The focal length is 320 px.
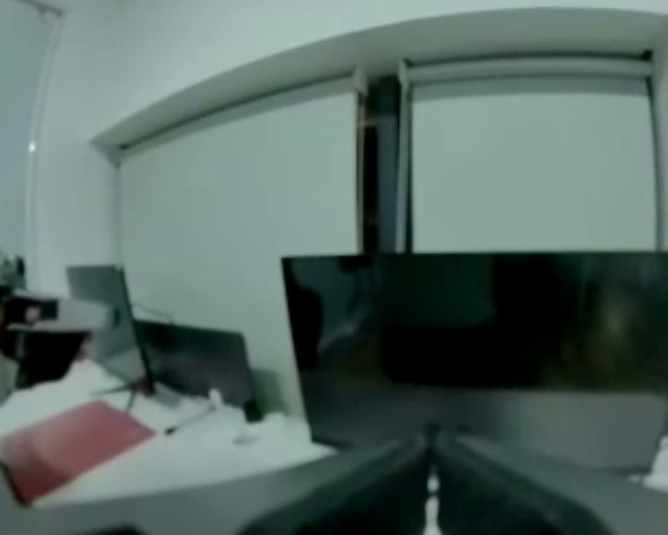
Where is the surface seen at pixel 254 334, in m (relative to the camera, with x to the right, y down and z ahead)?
(-0.280, 0.226, 1.144)

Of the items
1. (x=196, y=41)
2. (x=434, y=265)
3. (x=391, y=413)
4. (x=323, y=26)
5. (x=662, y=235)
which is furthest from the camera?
(x=196, y=41)

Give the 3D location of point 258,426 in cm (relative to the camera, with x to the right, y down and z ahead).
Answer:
(-21.0, 40.5, 81.6)

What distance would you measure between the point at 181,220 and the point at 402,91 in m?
0.95

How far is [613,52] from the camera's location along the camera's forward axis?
1.865ft

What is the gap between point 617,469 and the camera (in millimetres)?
317

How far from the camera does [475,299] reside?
40.2 centimetres

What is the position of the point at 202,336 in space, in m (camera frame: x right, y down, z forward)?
(-0.399, 0.200, 0.985)

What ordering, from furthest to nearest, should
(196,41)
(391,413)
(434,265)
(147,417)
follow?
(196,41)
(147,417)
(391,413)
(434,265)

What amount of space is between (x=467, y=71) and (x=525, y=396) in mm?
834

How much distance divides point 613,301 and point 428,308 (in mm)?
253

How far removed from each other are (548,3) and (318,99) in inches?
26.97

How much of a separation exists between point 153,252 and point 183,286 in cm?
24.7

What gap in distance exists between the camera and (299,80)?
0.99 m

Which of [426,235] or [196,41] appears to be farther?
[196,41]

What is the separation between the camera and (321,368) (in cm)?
55.6

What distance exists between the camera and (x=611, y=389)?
318 millimetres

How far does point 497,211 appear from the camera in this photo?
78.0 cm

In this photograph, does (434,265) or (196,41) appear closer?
(434,265)

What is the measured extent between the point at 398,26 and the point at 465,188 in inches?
17.80

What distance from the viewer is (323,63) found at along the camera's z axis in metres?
0.89

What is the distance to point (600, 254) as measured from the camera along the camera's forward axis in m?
0.31

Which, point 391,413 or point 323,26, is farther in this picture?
point 323,26
